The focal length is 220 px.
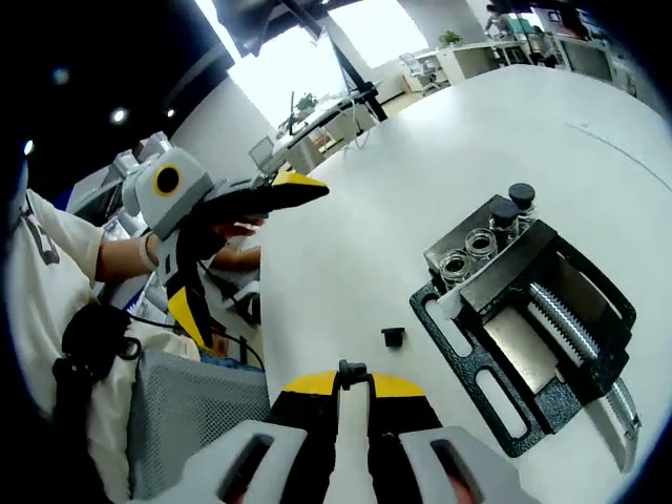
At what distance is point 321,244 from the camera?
0.318 meters

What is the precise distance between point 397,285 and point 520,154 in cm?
23.7

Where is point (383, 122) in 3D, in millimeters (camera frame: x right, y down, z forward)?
(103, -406, 526)

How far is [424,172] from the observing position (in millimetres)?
279

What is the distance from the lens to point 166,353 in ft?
0.587

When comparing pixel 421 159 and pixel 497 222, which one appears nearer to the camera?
pixel 497 222

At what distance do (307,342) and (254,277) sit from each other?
720mm

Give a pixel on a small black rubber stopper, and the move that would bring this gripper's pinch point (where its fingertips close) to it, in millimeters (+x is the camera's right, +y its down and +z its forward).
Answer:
[352, 368], offset (-1, -3, -6)

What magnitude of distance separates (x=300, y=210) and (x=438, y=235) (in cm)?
31.3

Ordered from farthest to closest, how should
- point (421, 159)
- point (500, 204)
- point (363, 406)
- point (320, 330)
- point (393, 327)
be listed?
point (421, 159), point (320, 330), point (393, 327), point (363, 406), point (500, 204)

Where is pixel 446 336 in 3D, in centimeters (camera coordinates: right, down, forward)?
(7.4, 5.2, 14.7)

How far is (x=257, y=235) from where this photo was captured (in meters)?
0.900

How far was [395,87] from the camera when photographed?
3512mm

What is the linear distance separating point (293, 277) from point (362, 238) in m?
0.115

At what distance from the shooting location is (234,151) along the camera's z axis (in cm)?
349.2

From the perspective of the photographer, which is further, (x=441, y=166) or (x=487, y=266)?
(x=441, y=166)

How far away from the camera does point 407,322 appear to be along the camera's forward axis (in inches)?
6.87

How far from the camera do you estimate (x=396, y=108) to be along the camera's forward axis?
315.2 cm
